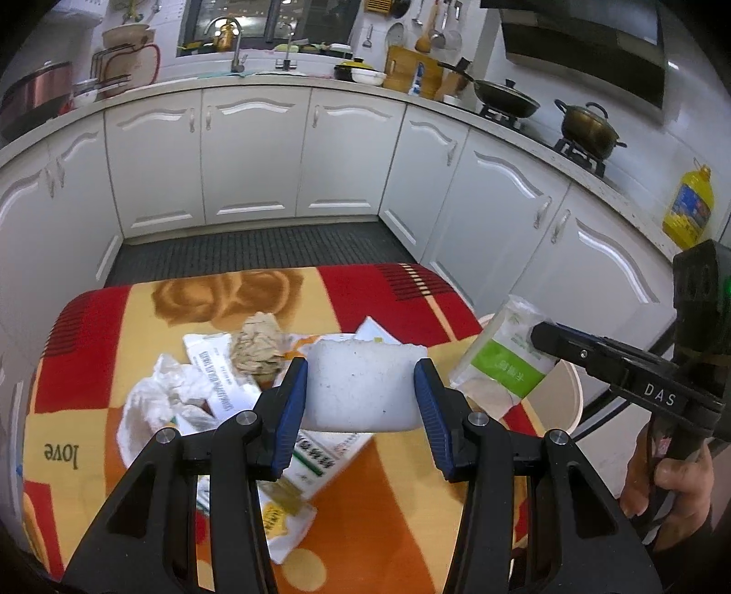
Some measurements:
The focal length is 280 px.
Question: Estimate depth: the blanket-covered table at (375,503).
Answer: 0.18 m

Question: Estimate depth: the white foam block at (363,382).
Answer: 0.11 m

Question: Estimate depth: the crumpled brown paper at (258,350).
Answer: 0.22 m

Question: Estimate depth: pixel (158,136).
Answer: 0.78 m

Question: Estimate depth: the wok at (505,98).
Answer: 0.84 m

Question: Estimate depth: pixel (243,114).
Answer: 0.90 m

